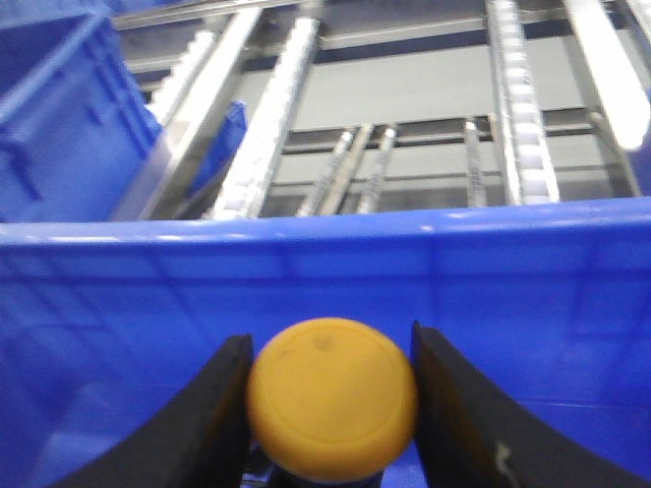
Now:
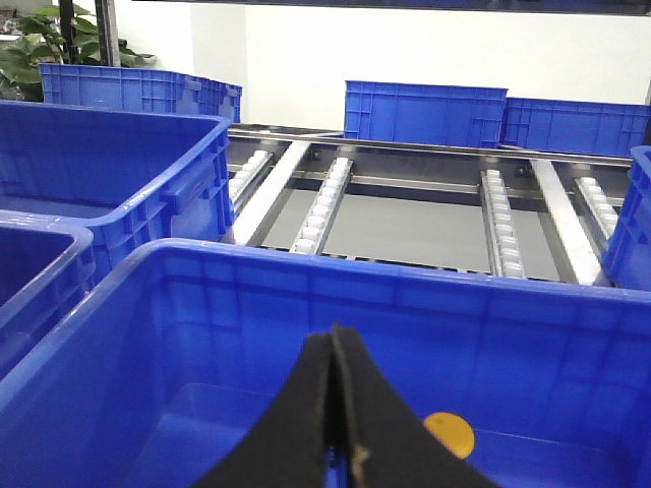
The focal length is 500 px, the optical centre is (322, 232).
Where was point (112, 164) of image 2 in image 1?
out of view
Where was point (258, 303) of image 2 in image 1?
[109, 296]
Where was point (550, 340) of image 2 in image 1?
[547, 292]
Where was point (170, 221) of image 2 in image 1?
[31, 177]
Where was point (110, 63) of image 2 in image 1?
out of view
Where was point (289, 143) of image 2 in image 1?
[236, 15]
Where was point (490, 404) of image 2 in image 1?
hidden
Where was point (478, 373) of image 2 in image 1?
hidden
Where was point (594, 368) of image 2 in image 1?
[627, 320]
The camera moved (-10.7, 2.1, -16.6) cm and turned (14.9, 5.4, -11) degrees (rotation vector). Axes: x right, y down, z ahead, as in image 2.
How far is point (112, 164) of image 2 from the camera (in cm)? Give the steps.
In image 1: out of view, so can't triangulate
Estimated depth ≈ 77.9 cm
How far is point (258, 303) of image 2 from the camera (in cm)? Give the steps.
In image 1: (109, 296)
Lens distortion: small
Corrected for the turn = (109, 296) rotated by (-14.9, -5.4, 11) degrees = (13, 389)
Disparity in x = 13 − 258 = -245 px
Pixels from centre = 13 − 322 = -309 px
Depth = (focal length × move right − pixels from centre × move ahead) / disparity = (500 × (-10.7) − (-309) × (-16.6)) / (-245) = (-5350 − 5129.4) / (-245) = -10479.4 / (-245) = 42.8 cm
